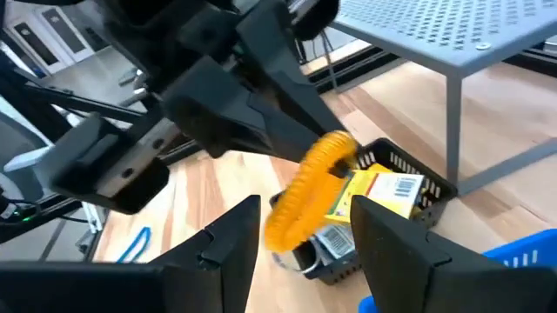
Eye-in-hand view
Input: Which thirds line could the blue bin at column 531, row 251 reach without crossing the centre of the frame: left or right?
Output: right
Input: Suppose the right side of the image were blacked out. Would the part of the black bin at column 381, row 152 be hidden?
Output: yes
